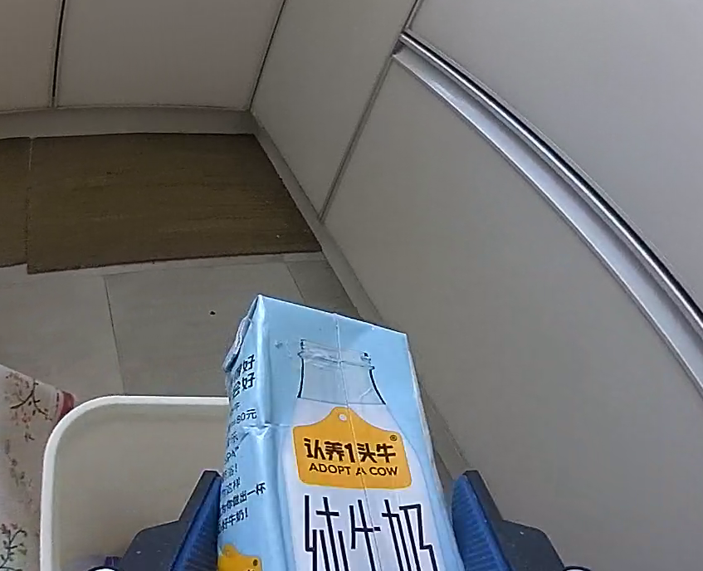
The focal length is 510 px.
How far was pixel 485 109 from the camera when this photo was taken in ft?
1.66

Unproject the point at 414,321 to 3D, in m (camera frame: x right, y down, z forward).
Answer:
(0.077, 0.043, 0.622)

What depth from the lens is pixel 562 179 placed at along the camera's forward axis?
1.426 feet

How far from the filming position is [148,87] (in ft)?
2.89

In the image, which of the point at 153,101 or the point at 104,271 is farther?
the point at 153,101

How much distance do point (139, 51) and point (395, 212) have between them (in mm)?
586

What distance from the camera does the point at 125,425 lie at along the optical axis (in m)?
0.28

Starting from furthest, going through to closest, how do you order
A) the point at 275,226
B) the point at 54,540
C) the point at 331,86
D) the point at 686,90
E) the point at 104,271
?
the point at 275,226, the point at 331,86, the point at 104,271, the point at 686,90, the point at 54,540

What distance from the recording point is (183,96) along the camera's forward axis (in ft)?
3.06

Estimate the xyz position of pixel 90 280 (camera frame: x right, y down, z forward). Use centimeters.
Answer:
(-37.1, -1.7, 66.6)

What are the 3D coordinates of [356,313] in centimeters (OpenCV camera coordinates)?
(0.8, 4.4, 81.3)

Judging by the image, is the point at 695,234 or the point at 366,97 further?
the point at 366,97

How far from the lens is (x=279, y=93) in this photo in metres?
0.91

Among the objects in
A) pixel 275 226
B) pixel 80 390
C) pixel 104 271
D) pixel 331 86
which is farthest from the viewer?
pixel 275 226

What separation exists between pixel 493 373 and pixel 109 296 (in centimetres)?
51.2

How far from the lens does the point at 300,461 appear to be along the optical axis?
0.10m

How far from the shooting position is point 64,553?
214mm

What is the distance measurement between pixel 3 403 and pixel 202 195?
0.67 meters

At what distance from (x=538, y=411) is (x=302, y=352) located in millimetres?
409

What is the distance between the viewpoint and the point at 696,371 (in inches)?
12.78

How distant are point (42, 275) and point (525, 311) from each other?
2.073 feet

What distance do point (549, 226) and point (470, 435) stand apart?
9.76 inches

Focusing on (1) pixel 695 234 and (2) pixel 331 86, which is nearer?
(1) pixel 695 234
